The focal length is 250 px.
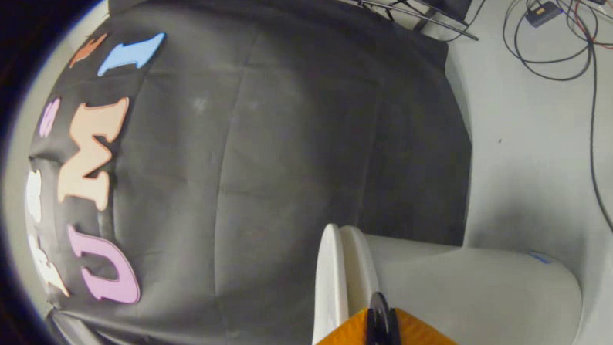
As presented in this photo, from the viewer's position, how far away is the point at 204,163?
593mm

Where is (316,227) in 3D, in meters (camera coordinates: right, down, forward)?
(0.021, 0.145, 0.569)

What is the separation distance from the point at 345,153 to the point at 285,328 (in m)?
0.577

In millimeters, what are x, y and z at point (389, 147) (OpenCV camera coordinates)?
(194, -72, 568)

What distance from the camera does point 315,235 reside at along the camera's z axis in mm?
570

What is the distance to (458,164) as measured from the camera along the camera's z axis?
552 millimetres

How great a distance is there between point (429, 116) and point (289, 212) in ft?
1.470

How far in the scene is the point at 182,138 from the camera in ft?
1.968

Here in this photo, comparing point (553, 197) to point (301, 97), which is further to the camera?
point (301, 97)

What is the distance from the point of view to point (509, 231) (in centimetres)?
35.7

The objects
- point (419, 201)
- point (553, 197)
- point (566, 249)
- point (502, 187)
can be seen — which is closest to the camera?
point (566, 249)

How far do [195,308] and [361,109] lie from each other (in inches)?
31.90

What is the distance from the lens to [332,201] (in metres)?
0.567

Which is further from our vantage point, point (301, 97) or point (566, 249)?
point (301, 97)

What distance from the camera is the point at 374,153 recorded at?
22.35 inches

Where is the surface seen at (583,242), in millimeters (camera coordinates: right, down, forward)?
(385, 105, 169)

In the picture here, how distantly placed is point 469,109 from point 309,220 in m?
0.557

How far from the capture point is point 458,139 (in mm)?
564

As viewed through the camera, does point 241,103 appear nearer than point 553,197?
No

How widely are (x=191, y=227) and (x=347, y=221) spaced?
413 mm

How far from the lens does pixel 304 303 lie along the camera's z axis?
1.886 feet

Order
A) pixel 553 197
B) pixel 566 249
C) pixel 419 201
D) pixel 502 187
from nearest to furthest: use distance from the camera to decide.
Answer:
pixel 566 249
pixel 553 197
pixel 502 187
pixel 419 201

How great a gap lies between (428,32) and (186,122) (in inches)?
34.98
